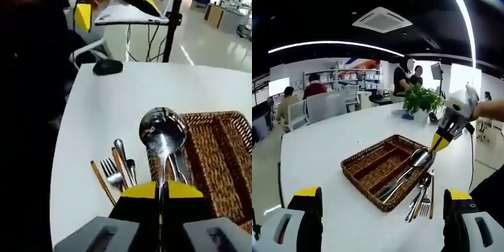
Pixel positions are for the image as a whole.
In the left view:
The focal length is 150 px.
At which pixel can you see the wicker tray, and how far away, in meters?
[237, 169], 0.238 meters

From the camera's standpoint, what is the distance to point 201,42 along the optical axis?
8.829 feet

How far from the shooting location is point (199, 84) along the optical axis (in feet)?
1.495

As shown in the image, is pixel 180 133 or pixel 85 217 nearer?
pixel 180 133

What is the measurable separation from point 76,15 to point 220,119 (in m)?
0.349

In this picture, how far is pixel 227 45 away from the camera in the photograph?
2697 millimetres

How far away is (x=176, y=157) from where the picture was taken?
300 millimetres

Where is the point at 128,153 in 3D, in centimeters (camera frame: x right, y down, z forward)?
(0.4, 5.8, 31.7)

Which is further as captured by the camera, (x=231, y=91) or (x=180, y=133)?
(x=231, y=91)

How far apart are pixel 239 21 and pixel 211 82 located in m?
5.009

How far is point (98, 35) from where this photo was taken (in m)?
0.809

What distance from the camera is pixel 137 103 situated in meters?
0.403

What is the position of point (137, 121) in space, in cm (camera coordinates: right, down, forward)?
(2.7, -1.1, 36.7)

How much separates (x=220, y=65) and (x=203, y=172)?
8.657ft

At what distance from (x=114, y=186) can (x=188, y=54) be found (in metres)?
2.681

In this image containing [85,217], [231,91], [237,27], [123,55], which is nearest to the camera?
[85,217]

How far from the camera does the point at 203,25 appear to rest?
11.377 feet

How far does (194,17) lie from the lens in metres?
3.956
